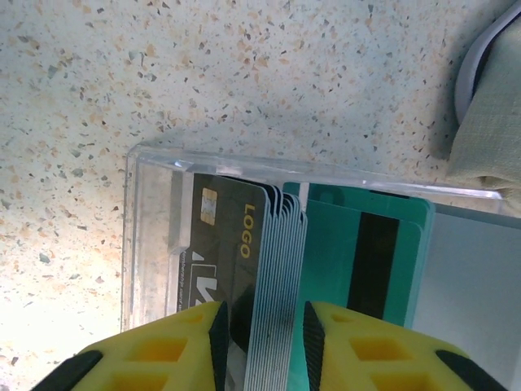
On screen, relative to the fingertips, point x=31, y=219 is higher.
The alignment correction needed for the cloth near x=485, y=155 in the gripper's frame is 10 centimetres to the right and 3 centimetres up.
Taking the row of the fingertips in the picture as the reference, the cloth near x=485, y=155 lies above it.
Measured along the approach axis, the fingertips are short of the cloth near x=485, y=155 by 7 centimetres.
